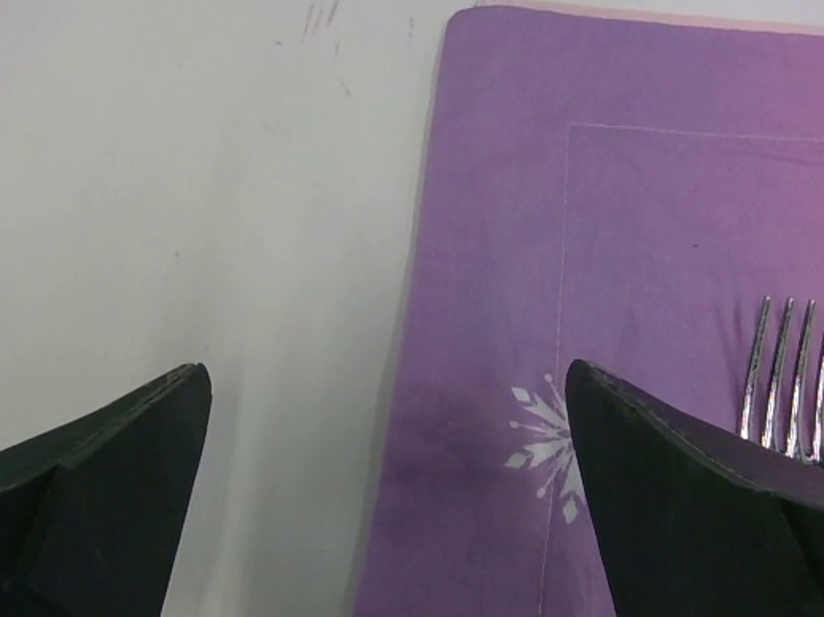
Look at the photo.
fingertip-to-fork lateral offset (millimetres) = 111 to the right
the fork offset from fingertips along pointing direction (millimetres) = 9
